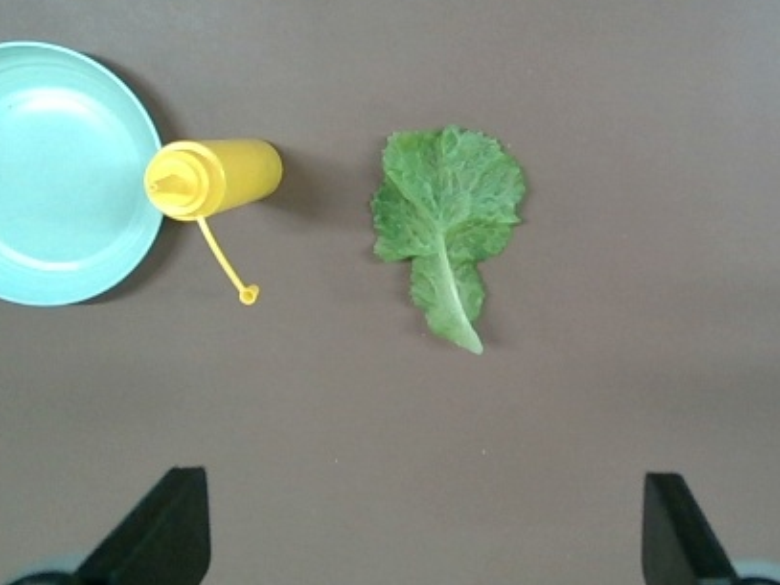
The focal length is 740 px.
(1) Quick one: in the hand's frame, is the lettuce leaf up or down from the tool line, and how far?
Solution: 1.5 centimetres up.
